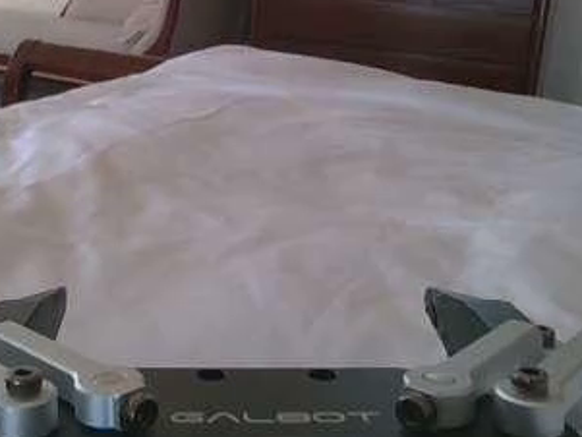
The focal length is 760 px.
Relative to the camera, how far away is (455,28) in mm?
2815

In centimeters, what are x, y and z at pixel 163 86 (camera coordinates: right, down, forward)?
(-20.2, -20.9, 117.2)

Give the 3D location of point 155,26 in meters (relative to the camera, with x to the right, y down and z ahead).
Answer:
(-0.556, -0.790, 3.016)

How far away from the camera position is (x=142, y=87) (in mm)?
1155

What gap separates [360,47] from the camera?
116.67 inches

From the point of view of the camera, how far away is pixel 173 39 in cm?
300.3

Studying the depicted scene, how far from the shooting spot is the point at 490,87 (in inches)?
111.55

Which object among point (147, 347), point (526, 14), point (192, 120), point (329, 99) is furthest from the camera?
point (526, 14)

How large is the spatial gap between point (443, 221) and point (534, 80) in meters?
2.289

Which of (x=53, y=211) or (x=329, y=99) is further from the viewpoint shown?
(x=329, y=99)

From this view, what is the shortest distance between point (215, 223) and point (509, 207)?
274 mm

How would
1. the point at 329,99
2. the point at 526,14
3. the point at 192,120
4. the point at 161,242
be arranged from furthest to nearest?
the point at 526,14 → the point at 329,99 → the point at 192,120 → the point at 161,242

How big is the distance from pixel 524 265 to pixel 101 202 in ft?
1.148

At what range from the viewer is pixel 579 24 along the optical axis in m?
3.100

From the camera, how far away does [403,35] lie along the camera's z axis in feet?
9.487

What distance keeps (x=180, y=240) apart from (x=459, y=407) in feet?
1.588

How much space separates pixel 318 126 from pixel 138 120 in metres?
0.227

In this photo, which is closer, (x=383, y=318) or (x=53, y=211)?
(x=383, y=318)

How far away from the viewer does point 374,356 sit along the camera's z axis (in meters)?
0.472

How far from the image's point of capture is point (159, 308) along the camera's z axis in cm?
49.8

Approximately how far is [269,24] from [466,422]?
3056 millimetres

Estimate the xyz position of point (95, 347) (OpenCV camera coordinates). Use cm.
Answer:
(-11.5, 7.5, 44.6)
